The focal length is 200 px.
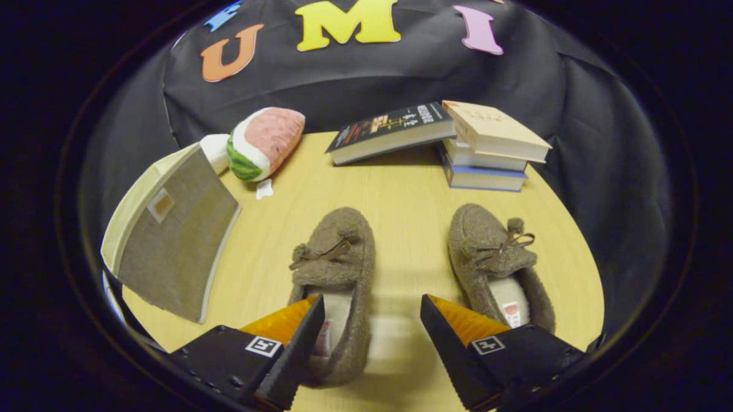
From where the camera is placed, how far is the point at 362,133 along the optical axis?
404 millimetres

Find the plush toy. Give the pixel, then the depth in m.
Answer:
(265,141), 0.355 m

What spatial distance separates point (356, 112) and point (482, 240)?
641mm

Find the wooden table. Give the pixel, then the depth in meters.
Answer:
[404,190], 0.339 meters

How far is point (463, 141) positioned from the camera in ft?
1.01

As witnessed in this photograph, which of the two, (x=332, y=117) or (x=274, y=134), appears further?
(x=332, y=117)

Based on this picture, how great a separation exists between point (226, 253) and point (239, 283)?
7.3 cm

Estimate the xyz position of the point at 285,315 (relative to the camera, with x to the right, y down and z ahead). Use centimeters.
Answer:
(-5.6, 8.3, 10.6)

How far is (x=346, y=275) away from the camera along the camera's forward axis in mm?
172

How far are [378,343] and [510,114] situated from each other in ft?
2.96

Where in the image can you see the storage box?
[176, 252]

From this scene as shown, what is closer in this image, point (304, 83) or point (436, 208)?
point (436, 208)

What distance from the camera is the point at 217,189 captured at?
26.0 centimetres

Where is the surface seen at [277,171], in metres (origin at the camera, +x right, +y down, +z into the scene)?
(-0.212, -0.093, 0.430)

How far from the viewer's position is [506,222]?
10.03 inches

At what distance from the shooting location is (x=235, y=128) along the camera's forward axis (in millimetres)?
338

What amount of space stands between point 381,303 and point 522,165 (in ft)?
1.21

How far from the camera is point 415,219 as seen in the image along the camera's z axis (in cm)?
28.1

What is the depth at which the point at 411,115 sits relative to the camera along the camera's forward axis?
0.38m

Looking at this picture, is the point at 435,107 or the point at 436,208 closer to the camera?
the point at 436,208
